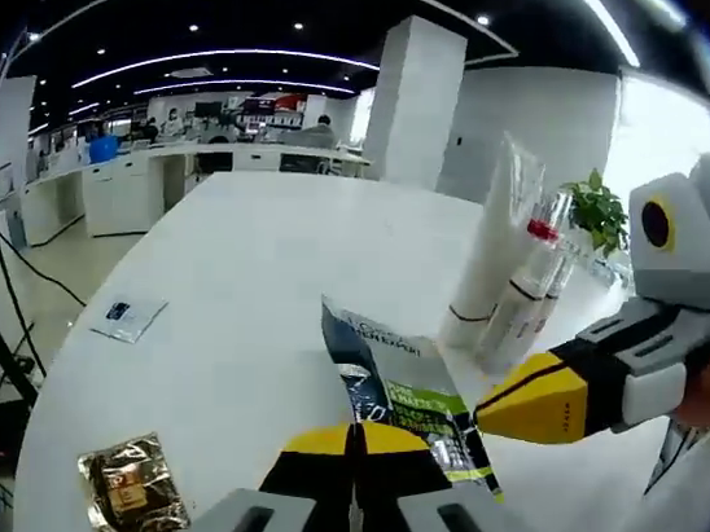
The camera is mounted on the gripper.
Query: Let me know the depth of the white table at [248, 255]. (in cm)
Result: 32.0
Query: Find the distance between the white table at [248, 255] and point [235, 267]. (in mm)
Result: 33
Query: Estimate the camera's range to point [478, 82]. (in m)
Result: 2.682
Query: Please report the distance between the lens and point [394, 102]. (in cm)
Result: 232.3
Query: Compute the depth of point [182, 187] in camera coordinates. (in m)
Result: 2.530
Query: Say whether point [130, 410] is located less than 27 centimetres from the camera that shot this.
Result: yes
